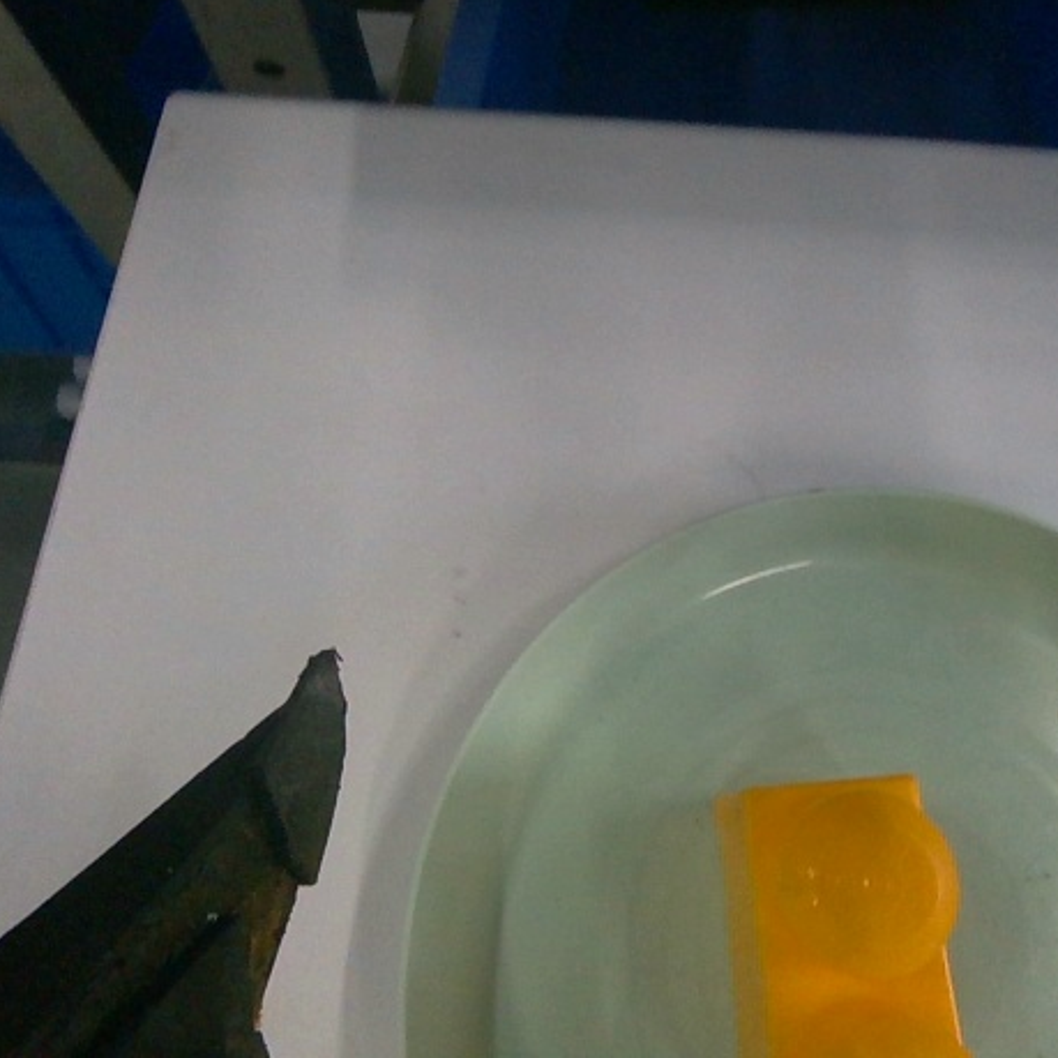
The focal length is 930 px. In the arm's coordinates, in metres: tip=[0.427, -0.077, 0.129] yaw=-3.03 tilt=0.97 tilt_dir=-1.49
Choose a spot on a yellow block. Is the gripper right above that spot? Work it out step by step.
Yellow block: pixel (840, 872)
Going straight down, the gripper lands at: (667, 832)
Offset right in the image: about 0.021 m
Offset up in the image: about -0.012 m
Image right, in the arm's axes = (cos(yaw), sin(yaw)) = (cos(-3.03), sin(-3.03)) = (-0.994, -0.111)
Image up, in the arm's axes = (-sin(yaw), cos(yaw)) = (0.111, -0.994)
Move = offset right * image right + offset up * image up = 0.021 * (-0.994, -0.111) + (-0.012) * (0.111, -0.994) = (-0.022, 0.010) m
Target = tip + move = (0.427, -0.077) + (-0.022, 0.010) = (0.405, -0.067) m
Distance to move = sqrt((-0.022)^2 + 0.010^2) = 0.024 m
Lined up (within 0.02 m)? 0.024 >= 0.02, so no
